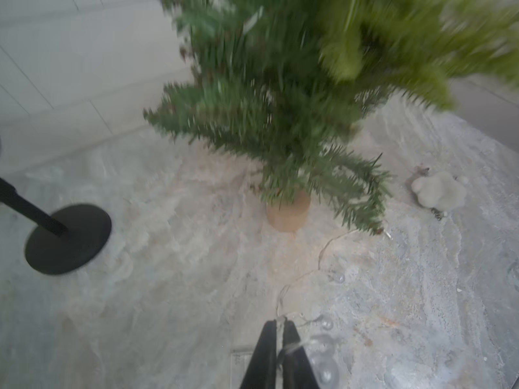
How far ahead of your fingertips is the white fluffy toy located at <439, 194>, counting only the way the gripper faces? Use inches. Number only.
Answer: 12.2
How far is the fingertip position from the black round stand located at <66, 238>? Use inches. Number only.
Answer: 16.1
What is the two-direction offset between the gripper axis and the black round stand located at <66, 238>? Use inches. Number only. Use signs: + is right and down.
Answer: [-13.0, 4.3]
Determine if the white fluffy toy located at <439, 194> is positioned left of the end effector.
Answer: no
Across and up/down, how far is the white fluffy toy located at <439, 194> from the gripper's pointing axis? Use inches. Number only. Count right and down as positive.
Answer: [11.8, 3.2]
